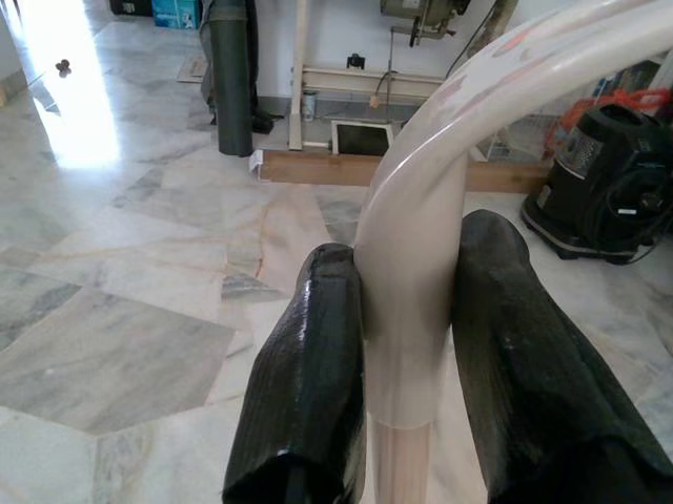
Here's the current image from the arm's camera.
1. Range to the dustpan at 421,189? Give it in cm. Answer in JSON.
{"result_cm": 7.1}
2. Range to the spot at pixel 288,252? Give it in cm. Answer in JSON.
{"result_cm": 121.7}
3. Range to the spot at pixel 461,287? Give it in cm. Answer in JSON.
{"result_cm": 8.2}
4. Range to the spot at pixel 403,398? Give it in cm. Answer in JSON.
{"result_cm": 10.5}
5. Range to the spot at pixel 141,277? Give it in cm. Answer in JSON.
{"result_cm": 107.6}
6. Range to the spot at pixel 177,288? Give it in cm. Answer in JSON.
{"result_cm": 106.0}
